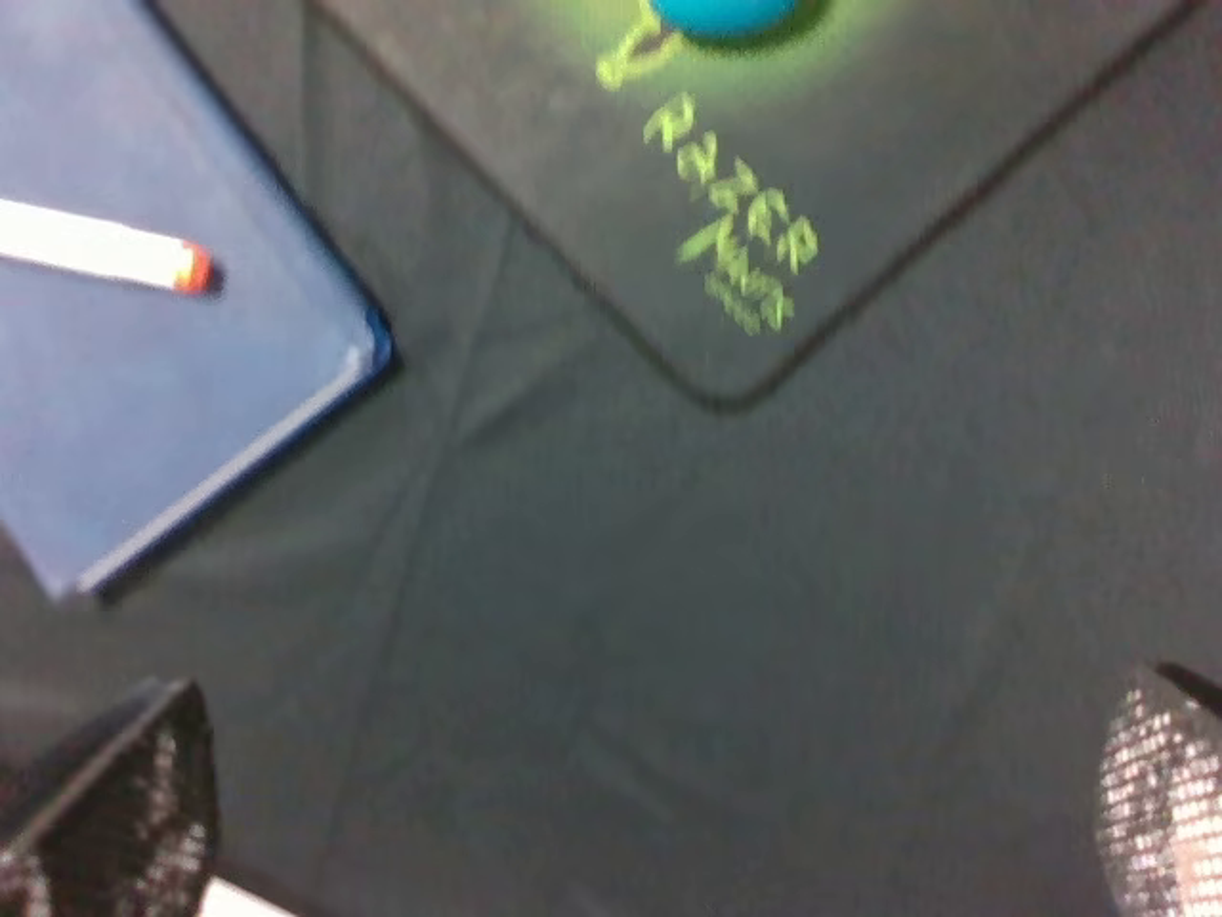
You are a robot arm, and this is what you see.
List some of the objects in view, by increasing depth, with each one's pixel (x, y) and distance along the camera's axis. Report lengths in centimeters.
- black mouse pad: [730, 201], 39.8 cm
- blue book: [125, 411], 43.1 cm
- white marker: [48, 237], 43.2 cm

